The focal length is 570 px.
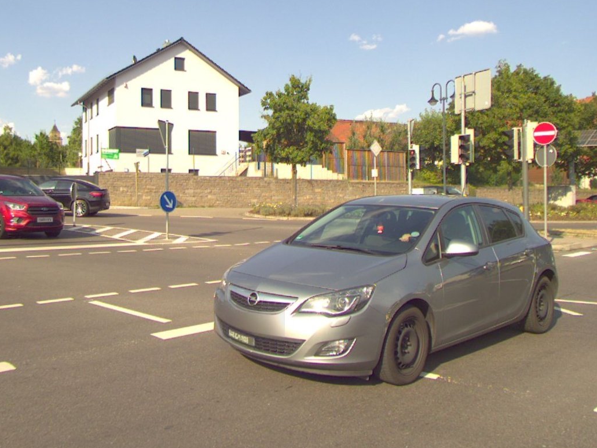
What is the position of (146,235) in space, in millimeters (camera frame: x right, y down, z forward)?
(-4392, 327, 16203)

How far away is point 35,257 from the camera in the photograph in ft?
35.0

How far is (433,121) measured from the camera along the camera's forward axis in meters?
50.6

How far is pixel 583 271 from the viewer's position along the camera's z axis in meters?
11.6

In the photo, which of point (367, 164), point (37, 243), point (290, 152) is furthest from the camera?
point (367, 164)

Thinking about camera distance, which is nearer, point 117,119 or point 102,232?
point 102,232

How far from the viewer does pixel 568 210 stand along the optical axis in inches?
1218

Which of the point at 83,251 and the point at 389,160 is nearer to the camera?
the point at 83,251

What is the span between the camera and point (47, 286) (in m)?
7.95

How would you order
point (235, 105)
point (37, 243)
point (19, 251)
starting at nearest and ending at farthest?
point (19, 251)
point (37, 243)
point (235, 105)

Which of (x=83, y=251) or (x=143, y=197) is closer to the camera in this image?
(x=83, y=251)

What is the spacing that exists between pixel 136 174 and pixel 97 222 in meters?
14.3

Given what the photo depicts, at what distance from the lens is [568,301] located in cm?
862

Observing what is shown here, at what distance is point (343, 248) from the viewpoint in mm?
5310

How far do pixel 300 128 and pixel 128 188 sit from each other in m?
12.2

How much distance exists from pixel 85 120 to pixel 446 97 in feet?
101

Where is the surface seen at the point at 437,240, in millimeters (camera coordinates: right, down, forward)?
(1187, 128, 5334)

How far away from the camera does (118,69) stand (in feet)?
128

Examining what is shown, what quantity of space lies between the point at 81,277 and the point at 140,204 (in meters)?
24.9

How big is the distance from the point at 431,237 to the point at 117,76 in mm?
38242

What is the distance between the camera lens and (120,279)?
28.9ft

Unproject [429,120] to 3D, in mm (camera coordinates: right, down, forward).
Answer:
(11064, -8619, 51743)

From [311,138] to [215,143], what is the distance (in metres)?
16.9
